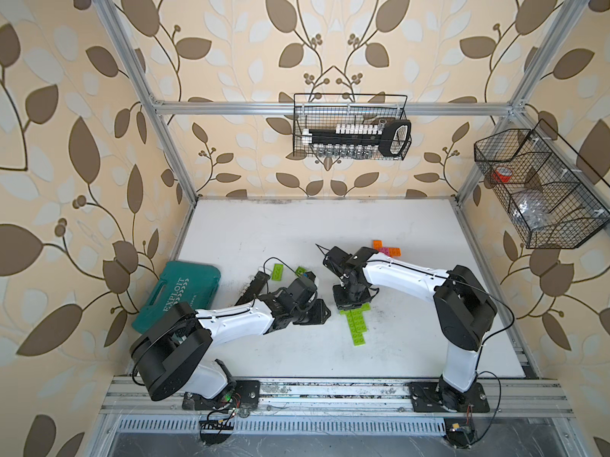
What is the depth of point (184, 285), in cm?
91.3
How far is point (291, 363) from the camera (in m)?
0.81
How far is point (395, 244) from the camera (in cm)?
108.7
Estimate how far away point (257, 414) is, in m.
0.73
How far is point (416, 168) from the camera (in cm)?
113.8
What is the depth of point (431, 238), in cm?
109.8
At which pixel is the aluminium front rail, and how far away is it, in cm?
(278, 398), 76.6 cm
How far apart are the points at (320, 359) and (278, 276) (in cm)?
30.4
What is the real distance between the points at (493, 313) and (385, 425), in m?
0.43
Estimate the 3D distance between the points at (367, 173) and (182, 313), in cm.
90.9
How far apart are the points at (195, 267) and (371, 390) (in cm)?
67.7
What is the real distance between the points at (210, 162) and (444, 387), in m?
1.07
